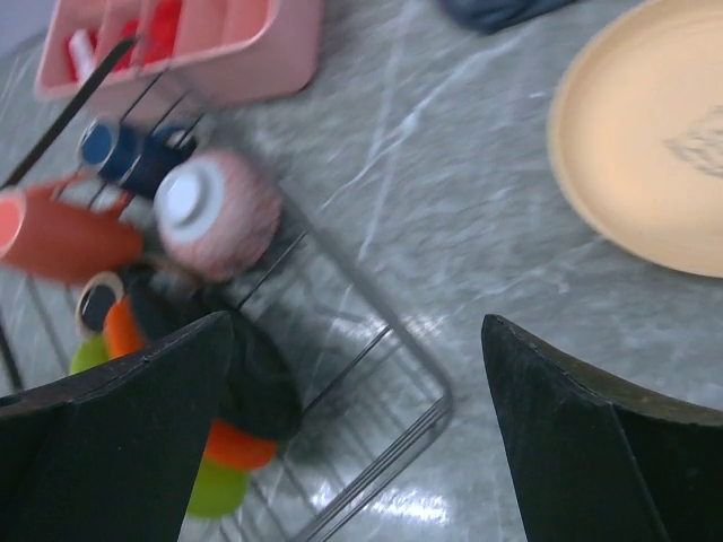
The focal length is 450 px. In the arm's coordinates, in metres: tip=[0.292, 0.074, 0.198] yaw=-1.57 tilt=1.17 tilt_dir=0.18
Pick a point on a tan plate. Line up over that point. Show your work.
Tan plate: at (636, 127)
Going straight down, the gripper lands at: (473, 357)
Gap right in the image ~ 0.122 m
Gap up in the image ~ 0.152 m
Image right, in the arm's axes = (cos(yaw), sin(yaw)) = (cos(-1.57), sin(-1.57)) = (0.001, -1.000)
Image up, in the arm's axes = (-sin(yaw), cos(yaw)) = (1.000, 0.001)
Move = gap right * image right + gap up * image up = 0.122 * (0.001, -1.000) + 0.152 * (1.000, 0.001) = (0.152, -0.122) m
Goal = tip + move = (0.292, 0.074) + (0.152, -0.122) = (0.444, -0.048) m
Length of the move = sqrt(0.152**2 + (-0.122)**2) = 0.195 m
Lined up to begin with (within 0.02 m)? 0.195 >= 0.02, so no
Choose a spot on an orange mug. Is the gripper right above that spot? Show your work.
Orange mug: at (57, 239)
Going straight down, the gripper lands at: (473, 357)
Gap right in the image ~ -0.317 m
Gap up in the image ~ 0.098 m
Image right, in the arm's axes = (cos(yaw), sin(yaw)) = (cos(-1.57), sin(-1.57)) = (0.001, -1.000)
Image up, in the arm's axes = (-sin(yaw), cos(yaw)) = (1.000, 0.001)
Move = gap right * image right + gap up * image up = -0.317 * (0.001, -1.000) + 0.098 * (1.000, 0.001) = (0.098, 0.317) m
Goal = tip + move = (0.292, 0.074) + (0.098, 0.317) = (0.390, 0.391) m
Length of the move = sqrt(0.098**2 + 0.317**2) = 0.332 m
Lined up (within 0.02 m)? 0.332 >= 0.02, so no
